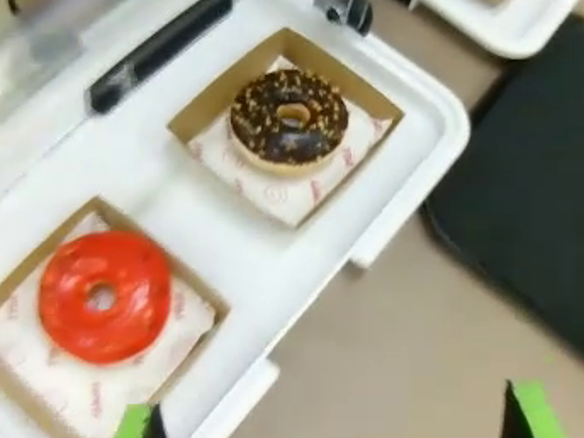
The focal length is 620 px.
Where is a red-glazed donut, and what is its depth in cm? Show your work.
Location: (106, 282)
Edge pixels: (105, 233), (105, 364)
Size in pixels = 364 - 233 = 131 px
True size ≈ 8.9 cm
Distance from the camera = focal length * true size / size in pixels = 620 * 8.9 / 131 = 42.1 cm
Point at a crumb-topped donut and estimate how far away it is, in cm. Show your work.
Location: (291, 116)
Edge pixels: (230, 120), (347, 120)
Size in pixels = 347 - 230 = 117 px
True size ≈ 9.1 cm
Distance from the camera = focal length * true size / size in pixels = 620 * 9.1 / 117 = 48.2 cm
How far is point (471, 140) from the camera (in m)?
0.530
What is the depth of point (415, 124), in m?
0.514
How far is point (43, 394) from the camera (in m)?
0.389
